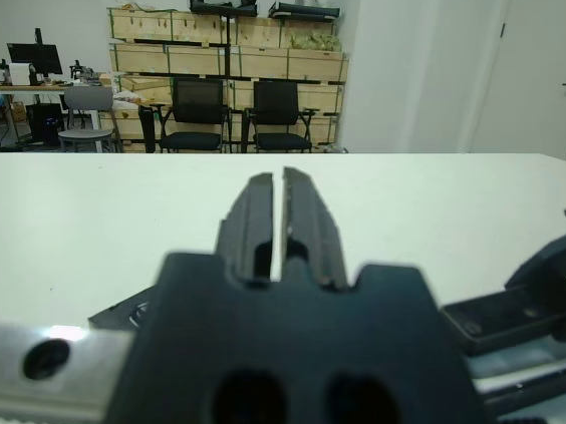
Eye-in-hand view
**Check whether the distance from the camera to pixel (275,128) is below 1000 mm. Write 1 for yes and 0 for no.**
0

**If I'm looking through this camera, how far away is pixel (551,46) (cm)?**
It's 205.5 cm away.

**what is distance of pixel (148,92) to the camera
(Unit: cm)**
248.7 cm.

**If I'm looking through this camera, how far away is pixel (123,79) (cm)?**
Close to 243.3 cm.

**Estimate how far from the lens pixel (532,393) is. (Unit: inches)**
It's 6.2 in away.

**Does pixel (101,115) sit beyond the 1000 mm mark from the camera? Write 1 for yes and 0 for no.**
1

